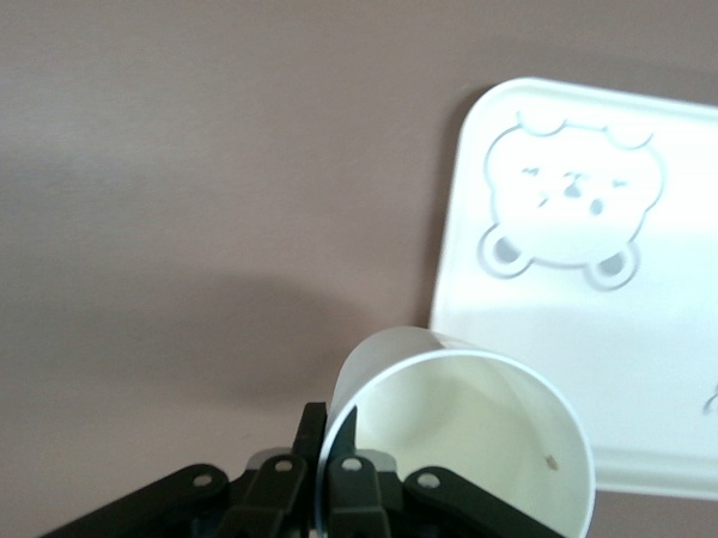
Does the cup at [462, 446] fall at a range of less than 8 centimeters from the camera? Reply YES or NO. NO
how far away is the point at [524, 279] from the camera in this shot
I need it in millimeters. 260 millimeters
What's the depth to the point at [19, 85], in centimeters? 23.2 centimeters
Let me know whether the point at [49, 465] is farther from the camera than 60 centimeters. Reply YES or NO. NO
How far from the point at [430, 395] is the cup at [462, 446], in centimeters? 2.4 centimeters
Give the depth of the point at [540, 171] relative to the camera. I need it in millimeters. 251 millimeters
